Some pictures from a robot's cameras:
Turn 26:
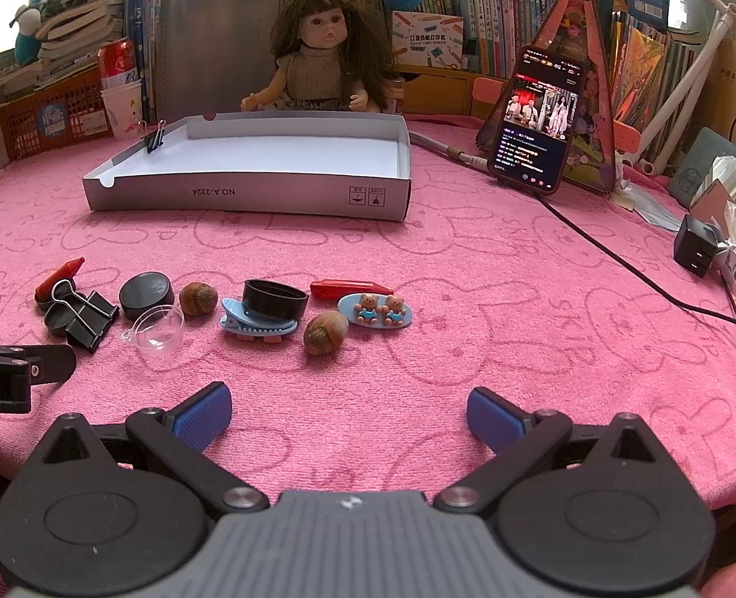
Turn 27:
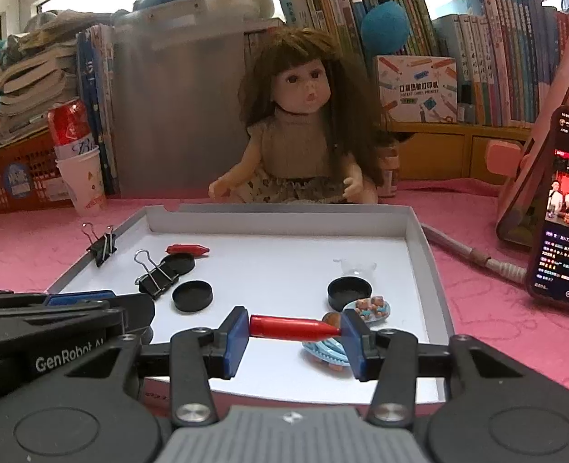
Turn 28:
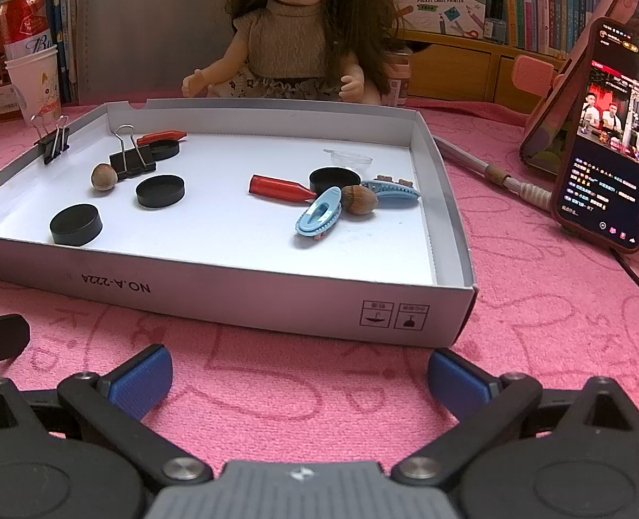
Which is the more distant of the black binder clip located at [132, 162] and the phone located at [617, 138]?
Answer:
the black binder clip
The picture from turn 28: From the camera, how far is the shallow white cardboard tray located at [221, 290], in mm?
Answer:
159 mm
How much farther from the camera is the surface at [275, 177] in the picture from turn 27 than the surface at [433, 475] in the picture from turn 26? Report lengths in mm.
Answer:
294 mm
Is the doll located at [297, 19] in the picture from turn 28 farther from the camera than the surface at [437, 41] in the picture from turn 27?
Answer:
no
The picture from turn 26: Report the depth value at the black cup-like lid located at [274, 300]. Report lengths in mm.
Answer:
178 mm
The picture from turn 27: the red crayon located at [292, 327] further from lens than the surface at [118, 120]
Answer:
no
